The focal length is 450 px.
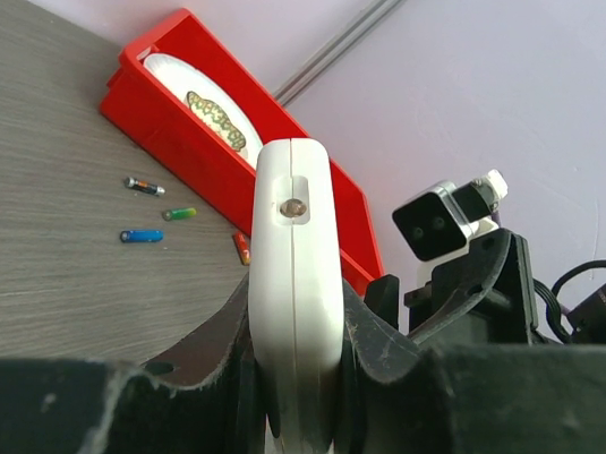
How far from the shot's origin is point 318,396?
8.4 cm

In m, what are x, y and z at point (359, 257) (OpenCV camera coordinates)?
(0.088, 0.048, 0.693)

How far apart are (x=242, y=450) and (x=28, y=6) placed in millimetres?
587

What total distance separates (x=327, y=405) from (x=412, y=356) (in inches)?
0.83

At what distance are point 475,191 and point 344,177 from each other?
21.28 inches

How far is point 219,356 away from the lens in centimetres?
7.7

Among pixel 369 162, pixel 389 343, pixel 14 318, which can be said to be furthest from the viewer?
pixel 369 162

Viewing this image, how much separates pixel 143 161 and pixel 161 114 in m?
0.057

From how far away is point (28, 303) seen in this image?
0.951 ft

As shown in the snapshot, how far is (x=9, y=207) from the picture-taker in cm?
32.2

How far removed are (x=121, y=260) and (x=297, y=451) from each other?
1.038 ft

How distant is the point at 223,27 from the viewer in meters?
0.721

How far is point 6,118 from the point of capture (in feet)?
1.218

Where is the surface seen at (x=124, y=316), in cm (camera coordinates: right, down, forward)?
(-13.8, 6.9, 34.4)

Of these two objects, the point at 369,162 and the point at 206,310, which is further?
the point at 369,162

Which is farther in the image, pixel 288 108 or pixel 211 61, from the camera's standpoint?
pixel 288 108

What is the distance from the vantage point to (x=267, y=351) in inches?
3.00

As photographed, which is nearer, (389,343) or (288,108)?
(389,343)

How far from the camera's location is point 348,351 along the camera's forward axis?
0.083 meters

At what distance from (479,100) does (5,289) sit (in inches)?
28.19

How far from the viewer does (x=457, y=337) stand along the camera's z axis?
0.190m

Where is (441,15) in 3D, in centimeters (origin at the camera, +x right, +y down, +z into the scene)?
(24.4, -37.4, 78.1)

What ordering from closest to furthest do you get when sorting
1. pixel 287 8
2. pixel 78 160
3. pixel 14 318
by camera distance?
pixel 14 318 → pixel 78 160 → pixel 287 8
